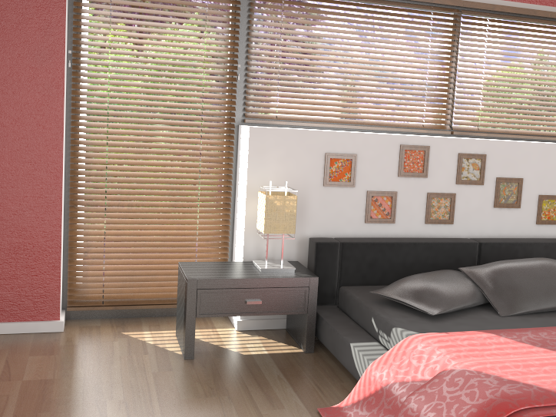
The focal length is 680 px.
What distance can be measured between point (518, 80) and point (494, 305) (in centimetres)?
184

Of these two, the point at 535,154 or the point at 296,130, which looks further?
the point at 535,154

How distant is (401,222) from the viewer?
4.23 m

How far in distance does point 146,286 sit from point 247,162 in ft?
3.24

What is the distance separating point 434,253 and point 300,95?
1.28 meters

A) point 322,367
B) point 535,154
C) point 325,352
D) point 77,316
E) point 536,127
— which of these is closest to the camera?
point 322,367

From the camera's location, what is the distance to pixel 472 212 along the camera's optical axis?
436 centimetres

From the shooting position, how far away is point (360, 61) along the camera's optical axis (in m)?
4.31

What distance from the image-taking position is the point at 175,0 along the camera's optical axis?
3980 millimetres

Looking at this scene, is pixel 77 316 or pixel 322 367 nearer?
pixel 322 367

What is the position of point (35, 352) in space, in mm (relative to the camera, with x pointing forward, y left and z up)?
(3561, 1230, -734)

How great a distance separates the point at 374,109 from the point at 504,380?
2.35 m

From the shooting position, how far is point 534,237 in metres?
4.50

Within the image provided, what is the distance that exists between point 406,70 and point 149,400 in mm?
2618

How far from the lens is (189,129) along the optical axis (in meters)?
4.10

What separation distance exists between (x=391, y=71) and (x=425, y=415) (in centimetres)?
250

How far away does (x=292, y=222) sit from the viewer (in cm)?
374

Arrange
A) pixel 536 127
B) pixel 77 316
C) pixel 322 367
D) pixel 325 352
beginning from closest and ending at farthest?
pixel 322 367, pixel 325 352, pixel 77 316, pixel 536 127

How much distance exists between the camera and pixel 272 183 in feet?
13.1

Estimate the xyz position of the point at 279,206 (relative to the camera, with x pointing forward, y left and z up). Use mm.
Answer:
(3705, -7, 9)

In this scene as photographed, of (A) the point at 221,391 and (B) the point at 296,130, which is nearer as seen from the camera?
(A) the point at 221,391

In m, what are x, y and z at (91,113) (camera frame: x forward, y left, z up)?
(3.94, 1.06, 0.54)

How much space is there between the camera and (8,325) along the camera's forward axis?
150 inches
